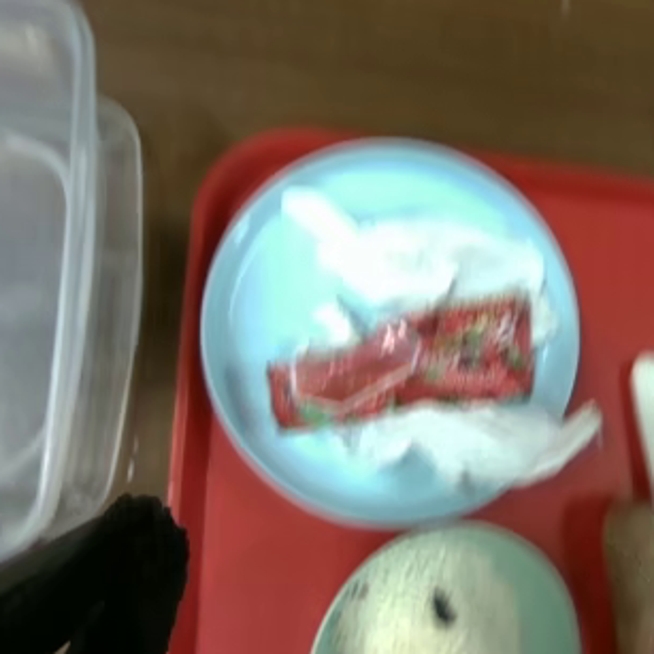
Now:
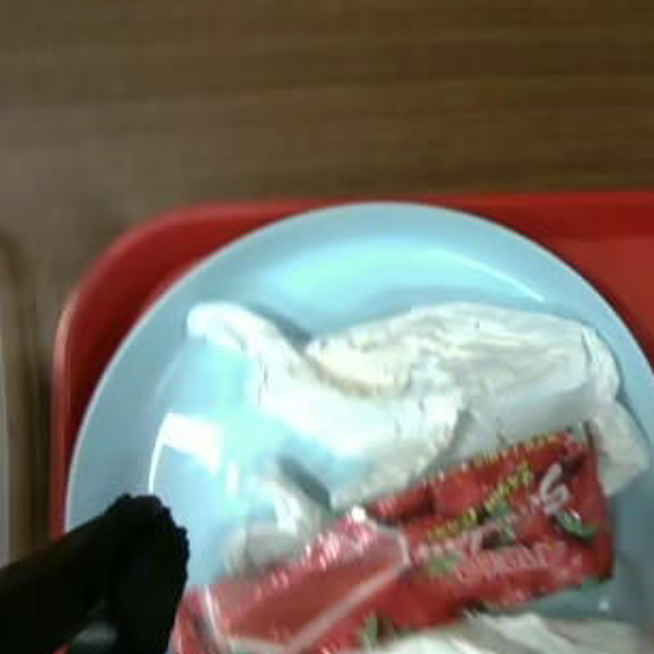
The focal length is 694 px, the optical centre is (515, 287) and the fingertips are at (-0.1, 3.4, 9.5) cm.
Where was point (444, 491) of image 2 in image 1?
[444, 322]
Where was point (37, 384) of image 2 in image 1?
[160, 237]
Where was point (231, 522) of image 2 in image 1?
[298, 335]
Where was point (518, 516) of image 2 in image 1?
[483, 347]
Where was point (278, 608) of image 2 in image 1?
[336, 380]
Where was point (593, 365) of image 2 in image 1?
[531, 263]
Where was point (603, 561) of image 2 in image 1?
[527, 387]
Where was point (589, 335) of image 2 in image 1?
[530, 245]
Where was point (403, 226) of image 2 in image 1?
[426, 159]
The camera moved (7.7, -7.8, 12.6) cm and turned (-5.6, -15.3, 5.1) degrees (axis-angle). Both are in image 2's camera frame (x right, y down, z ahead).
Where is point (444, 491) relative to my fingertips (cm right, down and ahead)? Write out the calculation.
In image 1: (444, 322)
Lens distortion: small
Corrected for the turn = (444, 322) rotated by (5.6, 15.3, -5.1) degrees = (631, 252)
Shift in y = 252 - 491 = -239 px
Pixels from centre = 252 - 287 = -35 px
Depth = (focal length × move down - pixels from centre × move ahead) / shift = (694 × (-7.8) - (-35) × 12.6) / (-239) = (-5413.2 - (-441)) / (-239) = -4972.2 / (-239) = 20.8 cm
Right of the camera = (x - centre x) × depth / focal length = (444 - 515) × 20.8 / 694 = -2.1 cm
Down from the camera = (y - centre y) × depth / focal length = (491 - 287) × 20.8 / 694 = 6.1 cm
Offset = (right, down, depth) - fingertips = (-2.1, 6.1, 20.8) - (-0.1, 3.4, 9.5) = (-2.0, 2.7, 11.3) cm
Between the fingers? no
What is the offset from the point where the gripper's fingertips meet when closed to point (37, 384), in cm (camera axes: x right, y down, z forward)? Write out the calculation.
In image 1: (160, 237)
Lens distortion: small
Corrected for the turn = (160, 237) rotated by (5.6, 15.3, -5.1) degrees = (362, 197)
Shift in x = 362 - 37 = 325 px
Pixels from centre = 362 - 515 = -153 px
Depth = (focal length × move right - pixels from centre × move ahead) / shift = (694 × 7.7 - (-153) × 12.6) / 325 = (5343.8 - (-1927.8)) / 325 = 7271.6 / 325 = 22.4 cm
Right of the camera ≈ -15.6 cm
Down from the camera ≈ 3.2 cm
Offset = (right, down, depth) - fingertips = (-15.6, 3.2, 22.4) - (-0.1, 3.4, 9.5) = (-15.5, -0.2, 12.9) cm
Between the fingers? no
